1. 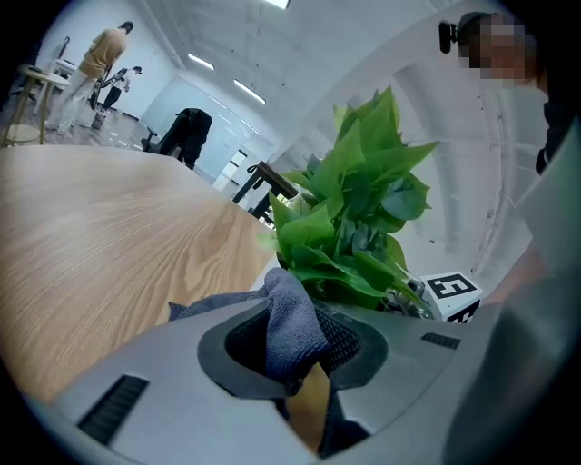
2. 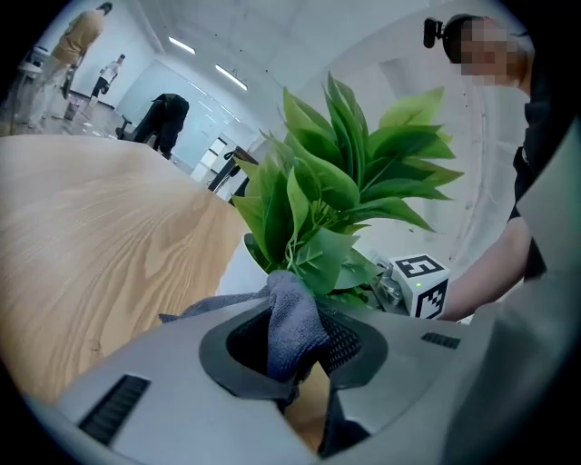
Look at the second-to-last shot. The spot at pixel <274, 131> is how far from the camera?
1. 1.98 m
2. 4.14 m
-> 2
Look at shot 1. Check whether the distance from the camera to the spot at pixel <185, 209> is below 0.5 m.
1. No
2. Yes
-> 2
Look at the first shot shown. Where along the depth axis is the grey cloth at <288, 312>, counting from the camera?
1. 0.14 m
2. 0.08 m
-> 2
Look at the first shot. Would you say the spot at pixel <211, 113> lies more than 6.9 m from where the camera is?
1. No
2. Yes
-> 1
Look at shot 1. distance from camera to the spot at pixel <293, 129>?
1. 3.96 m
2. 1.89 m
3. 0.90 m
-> 1
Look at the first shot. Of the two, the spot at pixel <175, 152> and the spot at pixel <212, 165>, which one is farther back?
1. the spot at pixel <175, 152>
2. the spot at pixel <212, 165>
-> 2
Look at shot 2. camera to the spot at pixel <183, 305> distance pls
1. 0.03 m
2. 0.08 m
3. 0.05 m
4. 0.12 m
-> 4
